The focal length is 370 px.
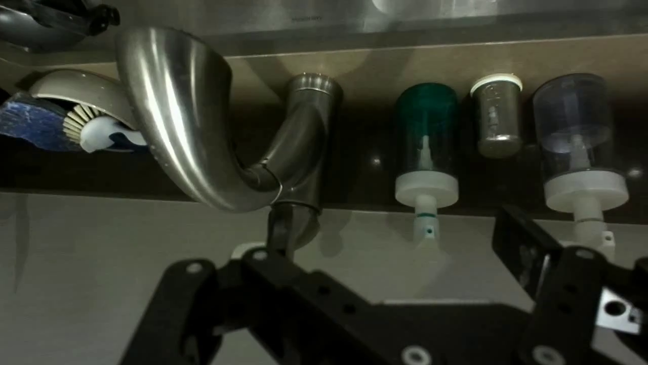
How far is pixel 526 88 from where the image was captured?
14.42 inches

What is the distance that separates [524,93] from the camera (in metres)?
0.371

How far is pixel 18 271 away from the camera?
1.663 feet

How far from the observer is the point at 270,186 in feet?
0.817

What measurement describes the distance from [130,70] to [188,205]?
37.0 cm

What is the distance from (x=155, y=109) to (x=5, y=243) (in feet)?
1.798

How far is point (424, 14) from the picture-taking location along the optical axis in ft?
1.139

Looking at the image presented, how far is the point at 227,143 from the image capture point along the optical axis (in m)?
0.185

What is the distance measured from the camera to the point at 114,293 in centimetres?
46.7

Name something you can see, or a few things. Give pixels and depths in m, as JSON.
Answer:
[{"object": "brush", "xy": [103, 135], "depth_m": 0.448}, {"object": "metal canister", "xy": [499, 114], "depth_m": 0.343}]

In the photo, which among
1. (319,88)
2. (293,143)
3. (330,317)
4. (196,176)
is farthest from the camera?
(319,88)

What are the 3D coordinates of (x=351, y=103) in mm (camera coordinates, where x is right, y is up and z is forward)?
(28, 91, 423)

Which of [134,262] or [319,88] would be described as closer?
[319,88]

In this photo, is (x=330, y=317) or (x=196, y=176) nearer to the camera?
(x=330, y=317)

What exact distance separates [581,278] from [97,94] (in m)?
0.476

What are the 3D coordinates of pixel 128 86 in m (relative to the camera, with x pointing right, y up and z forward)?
(-0.083, 0.041, 0.157)

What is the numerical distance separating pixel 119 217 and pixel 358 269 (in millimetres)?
338

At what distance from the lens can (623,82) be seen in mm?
345
